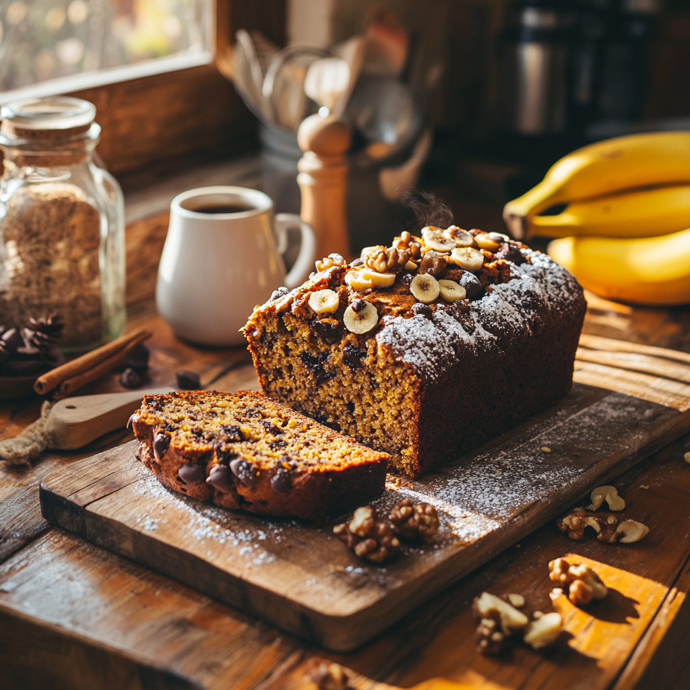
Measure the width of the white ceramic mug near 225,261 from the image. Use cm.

11.7cm

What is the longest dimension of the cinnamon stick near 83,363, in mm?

86mm

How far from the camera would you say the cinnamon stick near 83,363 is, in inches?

33.2in

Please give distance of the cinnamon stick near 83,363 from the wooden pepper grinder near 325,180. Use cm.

25.4cm

